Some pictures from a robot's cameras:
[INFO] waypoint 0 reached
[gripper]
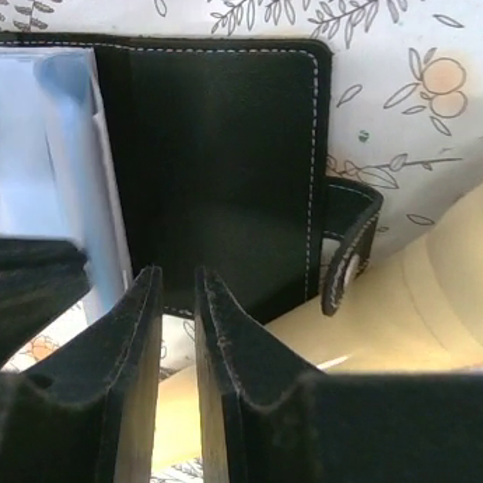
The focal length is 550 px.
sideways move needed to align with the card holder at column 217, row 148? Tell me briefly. 12 mm to the right, approximately.
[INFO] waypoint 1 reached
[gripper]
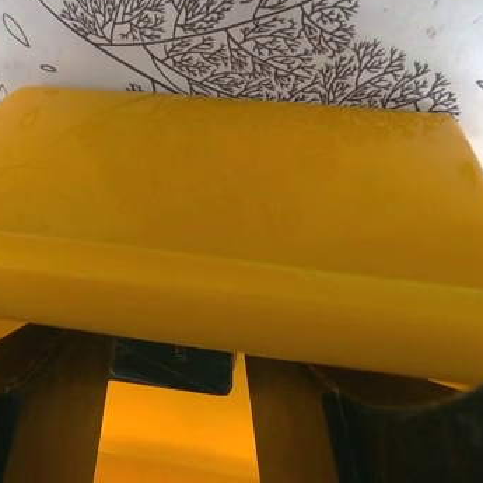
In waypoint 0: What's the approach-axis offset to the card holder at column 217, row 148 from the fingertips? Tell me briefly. Around 44 mm to go.
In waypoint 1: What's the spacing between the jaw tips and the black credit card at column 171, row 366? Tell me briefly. Roughly 27 mm.
